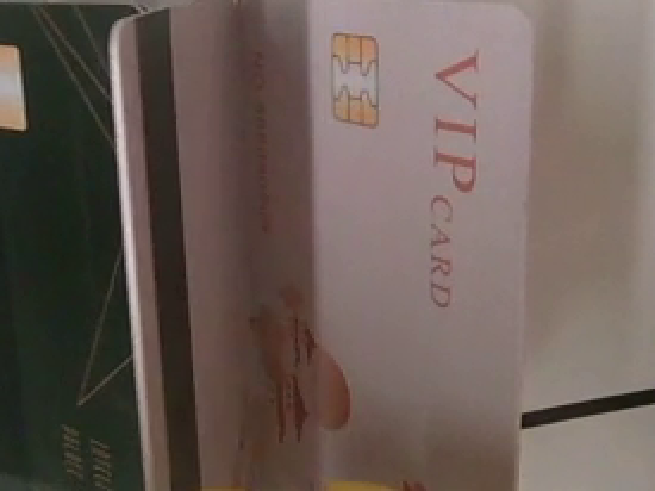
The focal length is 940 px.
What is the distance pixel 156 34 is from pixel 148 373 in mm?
42

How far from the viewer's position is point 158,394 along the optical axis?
0.119m

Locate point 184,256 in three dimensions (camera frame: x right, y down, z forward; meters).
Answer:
(-0.018, 0.001, 0.120)

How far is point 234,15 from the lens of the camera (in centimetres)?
12.3

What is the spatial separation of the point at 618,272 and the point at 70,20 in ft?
0.448

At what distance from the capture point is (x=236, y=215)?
0.431 ft

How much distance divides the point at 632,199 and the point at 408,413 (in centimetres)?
9.8

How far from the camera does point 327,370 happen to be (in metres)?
0.133

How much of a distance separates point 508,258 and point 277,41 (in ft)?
0.143

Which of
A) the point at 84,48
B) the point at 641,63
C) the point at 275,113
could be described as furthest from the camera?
the point at 641,63

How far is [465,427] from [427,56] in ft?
0.146

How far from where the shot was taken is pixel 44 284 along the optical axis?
122 millimetres

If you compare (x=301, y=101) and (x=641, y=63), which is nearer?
(x=301, y=101)

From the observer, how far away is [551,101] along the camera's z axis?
0.613 ft

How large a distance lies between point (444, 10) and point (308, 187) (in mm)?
34

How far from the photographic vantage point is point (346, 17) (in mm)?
111

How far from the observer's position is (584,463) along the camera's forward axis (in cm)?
21.7

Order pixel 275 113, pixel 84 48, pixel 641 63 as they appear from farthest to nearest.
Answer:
pixel 641 63 → pixel 275 113 → pixel 84 48

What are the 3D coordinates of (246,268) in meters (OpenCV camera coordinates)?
(-0.012, 0.003, 0.138)

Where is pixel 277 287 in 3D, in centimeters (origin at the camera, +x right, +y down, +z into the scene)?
(-0.7, 0.6, 13.8)

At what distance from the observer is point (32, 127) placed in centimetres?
11.5

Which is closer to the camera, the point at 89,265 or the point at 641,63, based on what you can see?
the point at 89,265

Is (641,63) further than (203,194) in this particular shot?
Yes
